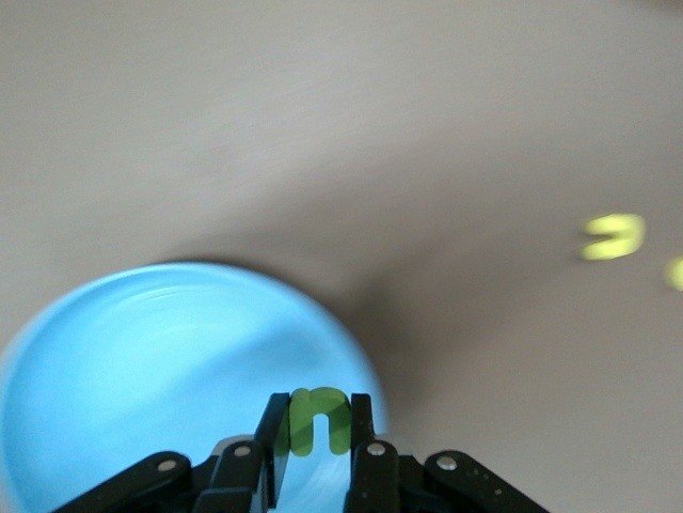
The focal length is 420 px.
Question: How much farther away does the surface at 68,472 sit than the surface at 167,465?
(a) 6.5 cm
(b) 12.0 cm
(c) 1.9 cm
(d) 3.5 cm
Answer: b

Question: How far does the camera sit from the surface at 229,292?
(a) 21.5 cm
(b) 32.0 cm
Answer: a

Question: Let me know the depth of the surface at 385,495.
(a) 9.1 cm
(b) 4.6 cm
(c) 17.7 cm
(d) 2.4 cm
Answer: a

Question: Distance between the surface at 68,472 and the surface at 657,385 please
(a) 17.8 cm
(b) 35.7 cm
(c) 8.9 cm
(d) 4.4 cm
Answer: b

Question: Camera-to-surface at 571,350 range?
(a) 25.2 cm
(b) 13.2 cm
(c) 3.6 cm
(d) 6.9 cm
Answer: a

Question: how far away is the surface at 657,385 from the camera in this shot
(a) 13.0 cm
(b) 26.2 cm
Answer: b

